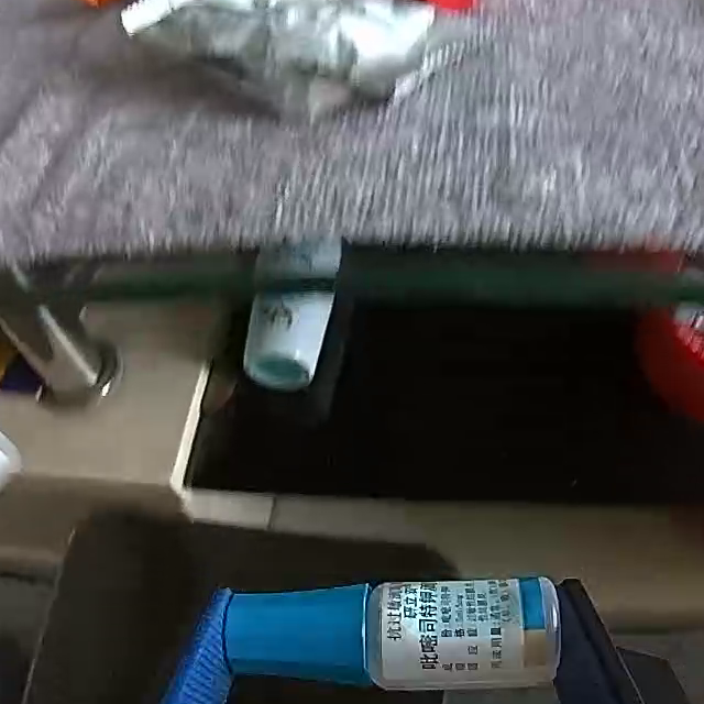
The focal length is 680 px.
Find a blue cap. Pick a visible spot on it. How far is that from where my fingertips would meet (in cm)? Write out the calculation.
Where the fingertips would meet: pixel (391, 620), depth ~ 12.9 cm
Blue cap: pixel (274, 634), depth ~ 10.9 cm
Forward = object depth - fingertip depth = 10.9 - 12.9 = -2.0 cm
Right of the fingertips ~ -2.0 cm
Down from the fingertips ~ -0.3 cm
Straight-line distance = sqrt(forward**2 + right**2 + down**2) = sqrt((-2.0)**2 + (-2.0)**2 + (-0.3)**2) = 2.8 cm
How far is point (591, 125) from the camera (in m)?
0.189
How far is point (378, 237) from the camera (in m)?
0.170
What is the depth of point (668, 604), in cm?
44.0
